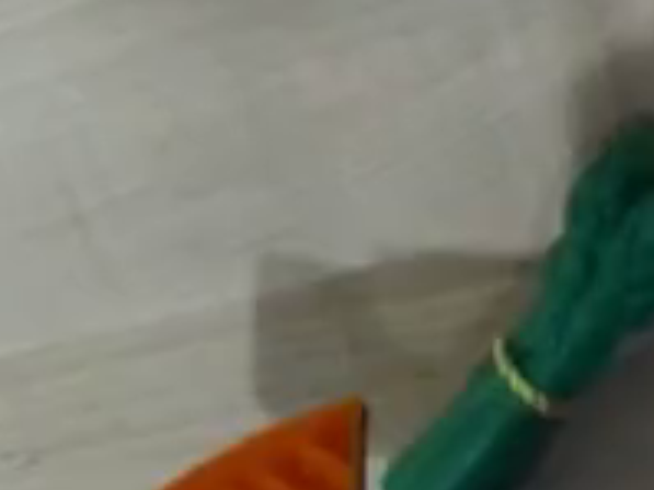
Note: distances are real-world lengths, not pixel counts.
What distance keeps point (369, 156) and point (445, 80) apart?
0.022 metres

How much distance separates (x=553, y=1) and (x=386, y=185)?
51 mm

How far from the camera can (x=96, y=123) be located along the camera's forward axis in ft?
0.893

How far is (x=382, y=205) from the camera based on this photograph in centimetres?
26.2

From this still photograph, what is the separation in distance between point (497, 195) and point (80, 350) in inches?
4.12

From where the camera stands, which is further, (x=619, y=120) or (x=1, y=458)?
(x=1, y=458)

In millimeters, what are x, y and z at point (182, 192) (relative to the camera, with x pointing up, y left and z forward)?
(11, 32, 271)

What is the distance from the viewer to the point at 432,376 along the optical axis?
0.267 m

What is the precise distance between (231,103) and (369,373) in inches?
2.62

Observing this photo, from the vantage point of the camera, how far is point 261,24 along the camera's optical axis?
0.261m

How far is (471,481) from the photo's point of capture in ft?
0.798

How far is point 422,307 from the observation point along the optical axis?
26.5 cm

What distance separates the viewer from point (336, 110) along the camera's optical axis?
0.855 feet

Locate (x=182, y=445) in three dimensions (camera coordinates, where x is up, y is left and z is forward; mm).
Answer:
(-48, 35, 283)

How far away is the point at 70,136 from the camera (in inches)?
10.79

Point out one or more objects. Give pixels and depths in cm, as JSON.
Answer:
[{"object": "vegetable", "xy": [563, 337], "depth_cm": 23.6}]

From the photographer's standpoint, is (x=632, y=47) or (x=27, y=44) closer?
(x=632, y=47)
